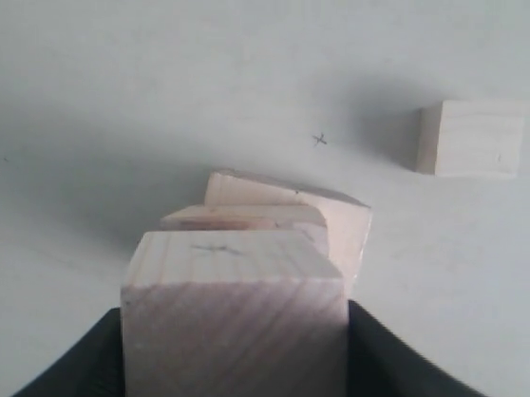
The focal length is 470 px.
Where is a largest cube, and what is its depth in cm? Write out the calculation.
Location: (236, 315)
Edges: (123, 343), (346, 343)
Size in the image = 346 − 123 = 223 px
Real size ≈ 4.8 cm
Distance = focal length × real size ÷ size in the image = 470 × 4.8 ÷ 223 = 10.1 cm
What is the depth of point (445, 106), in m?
0.247
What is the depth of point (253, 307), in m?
0.100
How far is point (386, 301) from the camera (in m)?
0.301
